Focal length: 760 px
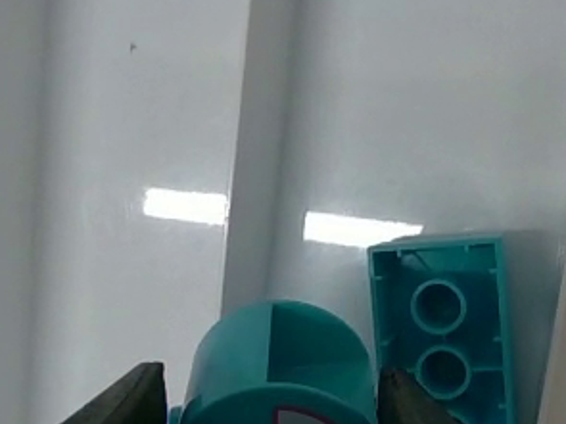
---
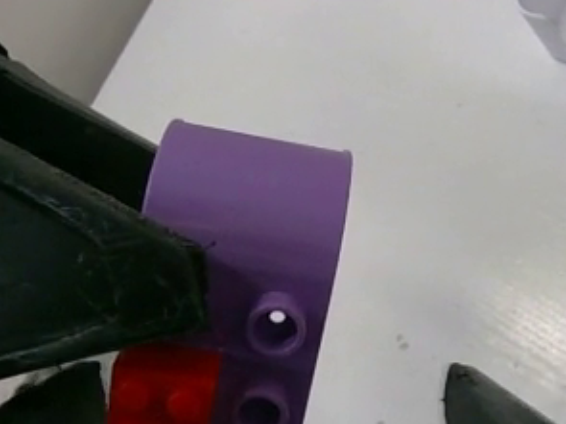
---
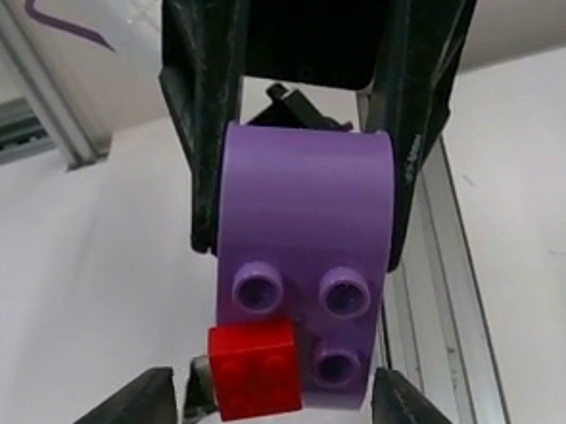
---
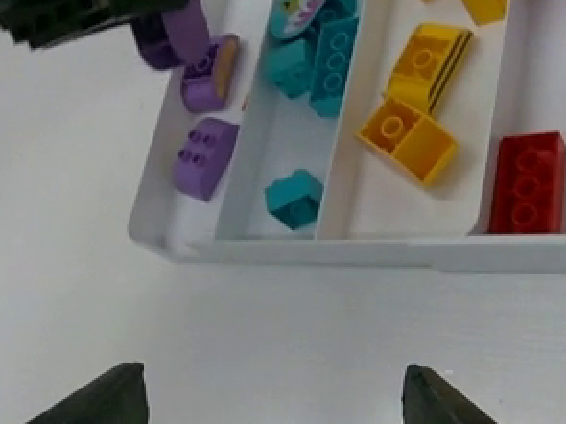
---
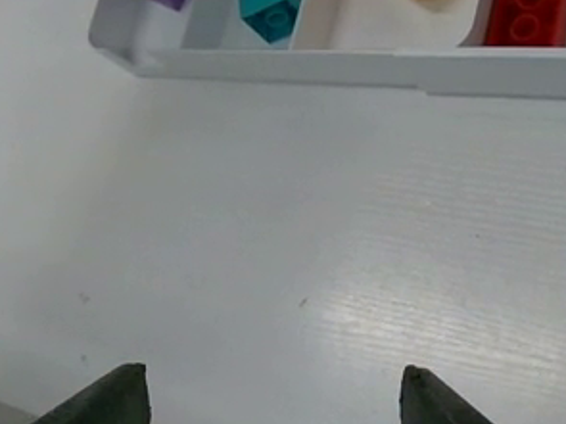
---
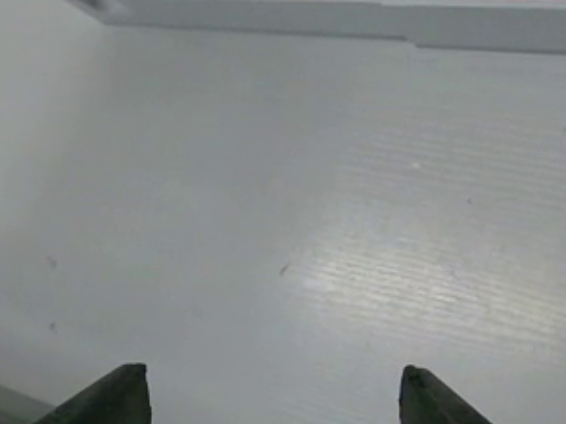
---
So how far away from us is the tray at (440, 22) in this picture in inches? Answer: 13.6 in
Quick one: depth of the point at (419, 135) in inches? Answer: 14.5 in
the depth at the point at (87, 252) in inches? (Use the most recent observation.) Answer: 17.9 in
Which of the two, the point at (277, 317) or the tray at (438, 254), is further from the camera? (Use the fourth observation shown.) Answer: the point at (277, 317)
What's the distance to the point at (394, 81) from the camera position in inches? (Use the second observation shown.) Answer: 16.9 in
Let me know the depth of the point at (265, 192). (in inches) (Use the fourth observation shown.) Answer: 19.4 in
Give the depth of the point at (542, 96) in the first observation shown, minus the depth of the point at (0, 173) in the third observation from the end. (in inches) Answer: -21.2 in
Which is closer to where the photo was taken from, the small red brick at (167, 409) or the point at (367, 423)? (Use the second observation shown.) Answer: the small red brick at (167, 409)
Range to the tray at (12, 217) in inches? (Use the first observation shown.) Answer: 9.0 in
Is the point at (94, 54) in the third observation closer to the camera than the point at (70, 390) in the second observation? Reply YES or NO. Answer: NO
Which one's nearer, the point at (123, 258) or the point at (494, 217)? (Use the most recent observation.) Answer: the point at (494, 217)
